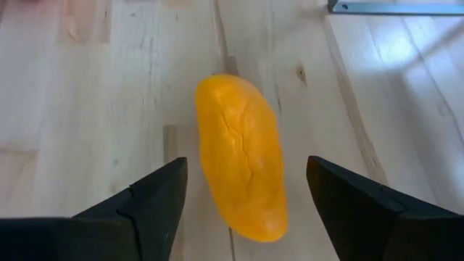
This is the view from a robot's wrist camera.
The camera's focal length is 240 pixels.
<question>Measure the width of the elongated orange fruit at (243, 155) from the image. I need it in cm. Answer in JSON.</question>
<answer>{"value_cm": 5.2}</answer>
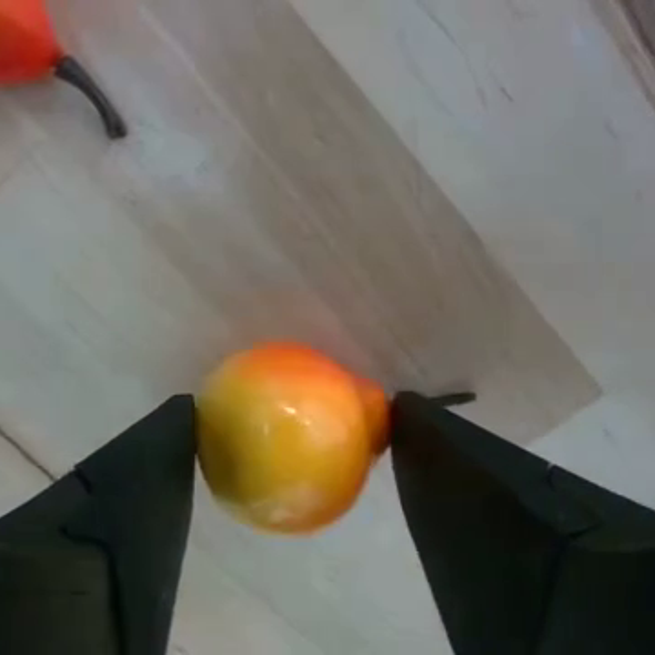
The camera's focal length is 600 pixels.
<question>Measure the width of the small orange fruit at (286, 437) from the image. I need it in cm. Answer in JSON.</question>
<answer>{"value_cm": 3.1}</answer>
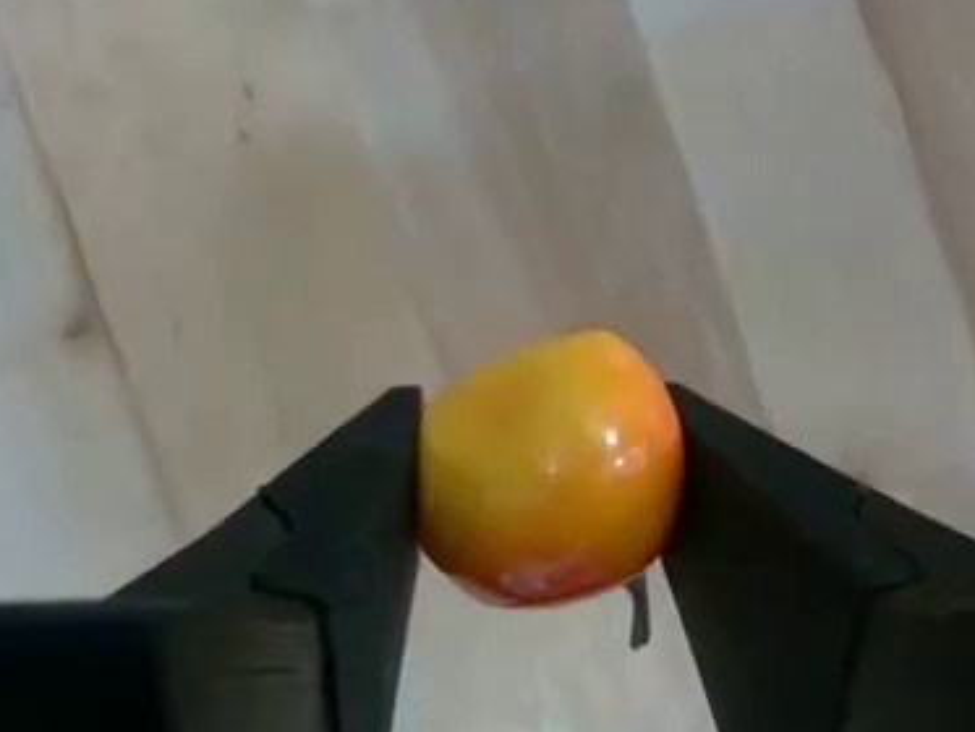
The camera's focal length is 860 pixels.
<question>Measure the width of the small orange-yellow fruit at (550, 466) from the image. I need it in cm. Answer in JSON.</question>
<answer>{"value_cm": 2.7}</answer>
